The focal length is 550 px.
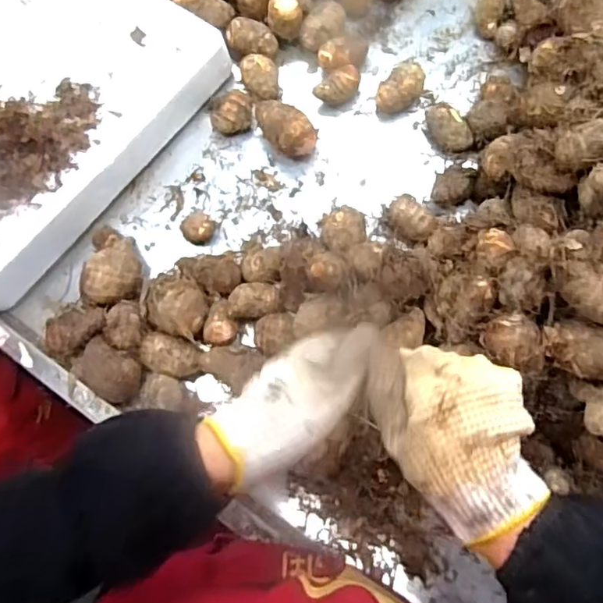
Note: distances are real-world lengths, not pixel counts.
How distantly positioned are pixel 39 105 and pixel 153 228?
203mm

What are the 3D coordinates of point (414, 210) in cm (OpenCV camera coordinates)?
(11.8, -10.2, 55.2)

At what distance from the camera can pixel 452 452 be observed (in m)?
0.360

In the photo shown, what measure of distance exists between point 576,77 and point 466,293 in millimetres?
252

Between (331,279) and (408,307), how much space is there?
74 mm

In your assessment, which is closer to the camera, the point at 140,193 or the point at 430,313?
the point at 430,313

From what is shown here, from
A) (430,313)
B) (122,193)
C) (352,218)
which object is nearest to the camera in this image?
(430,313)

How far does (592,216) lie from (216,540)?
0.412m

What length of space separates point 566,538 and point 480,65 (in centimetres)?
50.4

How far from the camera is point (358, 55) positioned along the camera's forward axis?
60.0 centimetres

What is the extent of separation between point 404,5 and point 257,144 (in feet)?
0.874

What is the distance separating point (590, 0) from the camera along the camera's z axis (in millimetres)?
487

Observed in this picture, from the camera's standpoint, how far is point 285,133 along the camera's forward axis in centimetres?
56.9

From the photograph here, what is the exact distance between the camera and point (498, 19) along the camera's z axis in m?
0.597

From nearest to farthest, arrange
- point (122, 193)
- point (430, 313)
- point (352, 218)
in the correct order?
point (430, 313), point (352, 218), point (122, 193)

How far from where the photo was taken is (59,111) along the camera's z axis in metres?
0.615

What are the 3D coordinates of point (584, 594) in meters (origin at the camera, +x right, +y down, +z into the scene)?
(0.151, 0.145, 0.324)

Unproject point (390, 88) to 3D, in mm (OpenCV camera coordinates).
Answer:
(102, -248, 577)

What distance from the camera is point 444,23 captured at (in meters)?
0.622

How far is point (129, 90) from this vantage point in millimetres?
620

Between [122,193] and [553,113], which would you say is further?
[122,193]

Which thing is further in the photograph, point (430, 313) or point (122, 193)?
point (122, 193)

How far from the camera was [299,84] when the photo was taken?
63.8 centimetres
